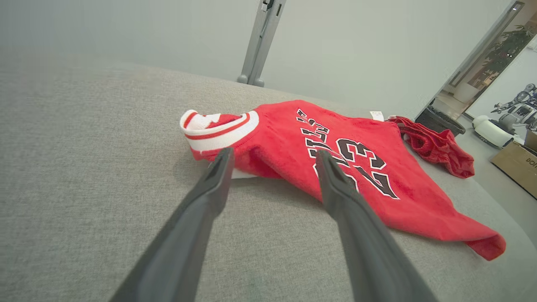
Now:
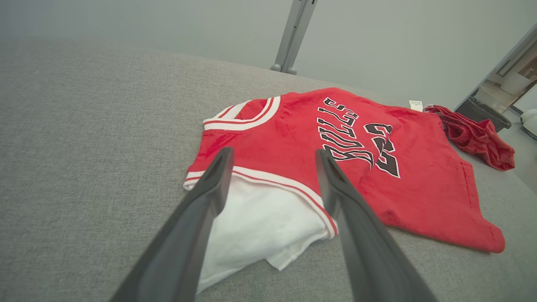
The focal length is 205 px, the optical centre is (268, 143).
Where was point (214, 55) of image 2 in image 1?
[175, 64]
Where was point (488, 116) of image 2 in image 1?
[445, 124]
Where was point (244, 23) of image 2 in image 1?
[207, 32]
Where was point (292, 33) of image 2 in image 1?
[258, 44]
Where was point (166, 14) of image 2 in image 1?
[120, 20]
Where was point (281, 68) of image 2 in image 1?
[248, 80]
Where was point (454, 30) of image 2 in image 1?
[411, 44]
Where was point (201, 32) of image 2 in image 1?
[160, 40]
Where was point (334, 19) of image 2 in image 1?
[300, 31]
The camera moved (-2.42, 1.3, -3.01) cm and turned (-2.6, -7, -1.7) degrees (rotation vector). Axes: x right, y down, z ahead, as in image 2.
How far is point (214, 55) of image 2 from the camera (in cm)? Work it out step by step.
Same point in image 1: (175, 64)
Lens distortion: small
Corrected for the turn = (175, 64) rotated by (2.6, 7, 1.7) degrees = (205, 55)
Parallax in x = 205 - 214 = -9 px, too small to triangulate
Depth by eye ≈ 73.4 cm
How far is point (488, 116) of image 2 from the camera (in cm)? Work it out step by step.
Same point in image 1: (445, 124)
Lens distortion: too large to triangulate
Depth by eye ≈ 95.6 cm
